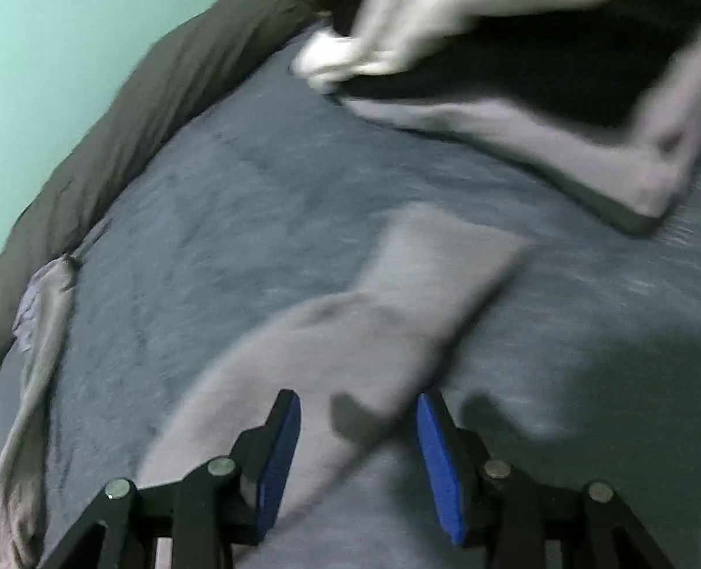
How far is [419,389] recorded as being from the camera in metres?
0.16

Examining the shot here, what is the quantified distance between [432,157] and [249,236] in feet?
0.57

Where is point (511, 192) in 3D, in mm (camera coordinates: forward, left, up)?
(201, -100, 59)

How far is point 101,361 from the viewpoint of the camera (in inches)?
13.14

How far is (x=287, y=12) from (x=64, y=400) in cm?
91.6

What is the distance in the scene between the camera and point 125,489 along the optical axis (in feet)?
0.20

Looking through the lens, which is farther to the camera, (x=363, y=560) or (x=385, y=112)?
(x=385, y=112)

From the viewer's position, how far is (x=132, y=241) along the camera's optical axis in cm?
48.1

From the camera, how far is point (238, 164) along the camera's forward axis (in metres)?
0.43

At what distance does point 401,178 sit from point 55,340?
1.966 ft

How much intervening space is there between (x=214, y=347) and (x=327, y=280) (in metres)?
0.10

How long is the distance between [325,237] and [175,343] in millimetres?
158

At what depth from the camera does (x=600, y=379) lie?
4.74 inches

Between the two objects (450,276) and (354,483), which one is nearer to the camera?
(354,483)

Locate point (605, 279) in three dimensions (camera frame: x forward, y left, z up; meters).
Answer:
(0.142, -0.126, 0.004)

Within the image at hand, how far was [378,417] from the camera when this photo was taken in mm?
154

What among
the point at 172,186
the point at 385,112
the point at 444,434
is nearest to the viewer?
the point at 444,434

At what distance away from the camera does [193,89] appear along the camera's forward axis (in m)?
0.68

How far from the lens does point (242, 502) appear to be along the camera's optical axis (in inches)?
2.56

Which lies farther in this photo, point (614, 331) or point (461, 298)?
point (461, 298)

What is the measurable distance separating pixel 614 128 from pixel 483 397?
13.7 centimetres

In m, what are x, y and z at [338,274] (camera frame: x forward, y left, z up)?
(0.230, 0.008, 0.006)

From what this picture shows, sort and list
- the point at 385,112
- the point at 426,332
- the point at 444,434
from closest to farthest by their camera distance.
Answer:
1. the point at 444,434
2. the point at 426,332
3. the point at 385,112
